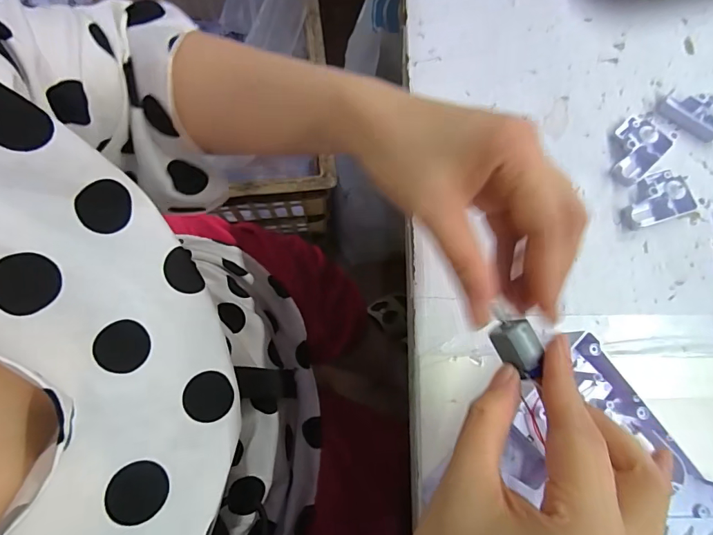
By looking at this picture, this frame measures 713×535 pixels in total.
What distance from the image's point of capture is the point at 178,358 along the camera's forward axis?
0.269 metres

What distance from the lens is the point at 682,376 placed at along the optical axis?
0.274 m

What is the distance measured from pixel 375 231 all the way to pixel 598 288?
0.673 m

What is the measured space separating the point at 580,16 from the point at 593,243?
19.1cm

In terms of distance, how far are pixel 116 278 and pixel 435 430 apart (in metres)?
0.210

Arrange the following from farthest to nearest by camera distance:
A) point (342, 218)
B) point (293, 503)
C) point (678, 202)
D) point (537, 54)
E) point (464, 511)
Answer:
point (342, 218) → point (293, 503) → point (537, 54) → point (678, 202) → point (464, 511)

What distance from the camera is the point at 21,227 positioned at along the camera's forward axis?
208mm

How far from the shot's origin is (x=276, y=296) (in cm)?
46.7

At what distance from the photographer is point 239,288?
428 millimetres

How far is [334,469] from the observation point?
450 millimetres

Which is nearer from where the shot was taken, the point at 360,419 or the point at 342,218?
the point at 360,419

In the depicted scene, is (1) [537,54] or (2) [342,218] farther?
(2) [342,218]

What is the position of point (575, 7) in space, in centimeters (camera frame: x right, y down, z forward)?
(17.6, -21.0, 34.3)

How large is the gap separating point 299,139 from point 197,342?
0.473ft

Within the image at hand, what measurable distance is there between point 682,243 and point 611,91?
125 mm

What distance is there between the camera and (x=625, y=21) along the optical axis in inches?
13.49

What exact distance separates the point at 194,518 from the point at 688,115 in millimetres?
429

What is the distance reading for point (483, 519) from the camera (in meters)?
0.160

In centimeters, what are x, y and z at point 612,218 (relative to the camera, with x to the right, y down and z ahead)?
(18.1, -3.4, 30.1)

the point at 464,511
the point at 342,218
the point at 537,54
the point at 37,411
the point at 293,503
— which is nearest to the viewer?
the point at 464,511

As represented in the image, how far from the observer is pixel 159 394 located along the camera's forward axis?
0.260 metres

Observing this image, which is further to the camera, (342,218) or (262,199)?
(342,218)

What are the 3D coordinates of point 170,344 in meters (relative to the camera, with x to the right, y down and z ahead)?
(-0.117, 0.048, 0.267)
